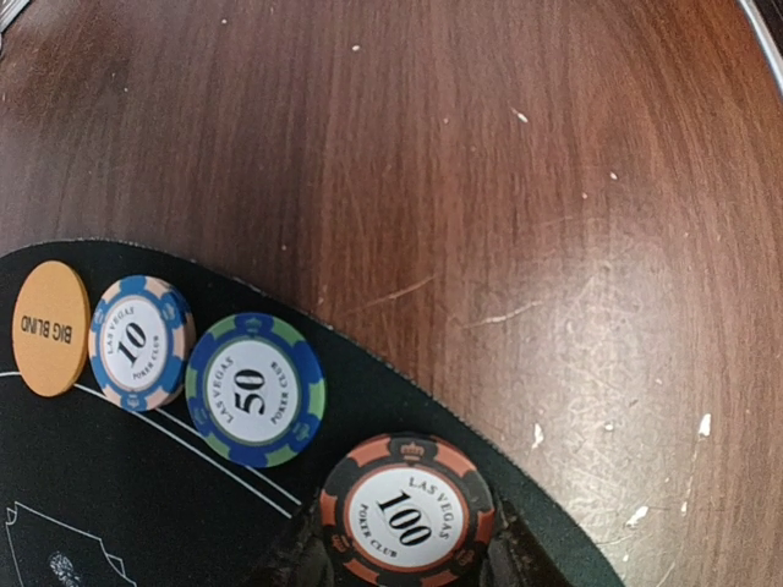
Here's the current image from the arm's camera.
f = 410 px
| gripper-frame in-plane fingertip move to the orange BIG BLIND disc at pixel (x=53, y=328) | left: 12.4 cm / up: 3.5 cm |
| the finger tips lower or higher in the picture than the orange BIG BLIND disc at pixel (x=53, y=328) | lower |
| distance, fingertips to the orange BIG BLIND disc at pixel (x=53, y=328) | 13.3 cm |
